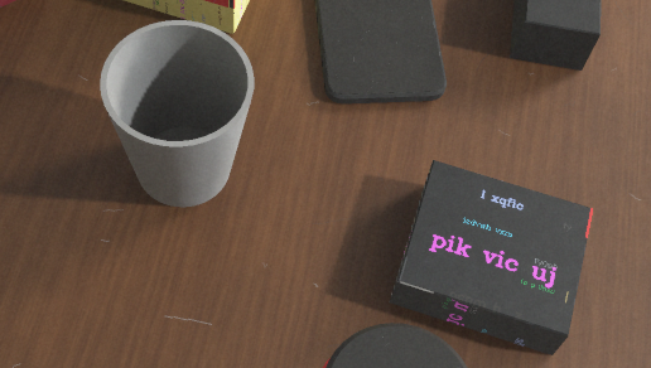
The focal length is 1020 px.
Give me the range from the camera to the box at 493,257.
I'd say 20.1 in.

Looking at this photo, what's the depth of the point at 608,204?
The depth is 22.2 in.

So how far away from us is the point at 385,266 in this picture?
Close to 21.0 in.

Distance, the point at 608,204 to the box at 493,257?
I get 3.7 in.

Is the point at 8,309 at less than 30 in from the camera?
yes

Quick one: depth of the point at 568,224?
About 20.6 in.

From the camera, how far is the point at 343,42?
Looks like 23.3 in.

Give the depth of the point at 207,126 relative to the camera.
21.8 in, roughly.

